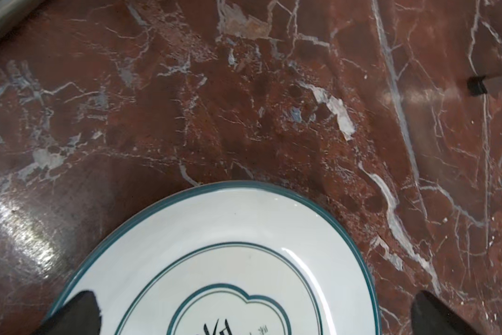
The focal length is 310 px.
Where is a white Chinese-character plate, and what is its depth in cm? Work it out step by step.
Position in the image: (230, 281)
Opposite edges: (59, 296), (375, 296)
Size in the image = 375 - 59 = 316 px
True size: about 18.1 cm
Distance from the camera = focal length * true size / size in the image = 310 * 18.1 / 316 = 17.8 cm
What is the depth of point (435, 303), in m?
0.085
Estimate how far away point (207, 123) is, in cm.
19.3
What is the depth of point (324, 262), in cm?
20.1
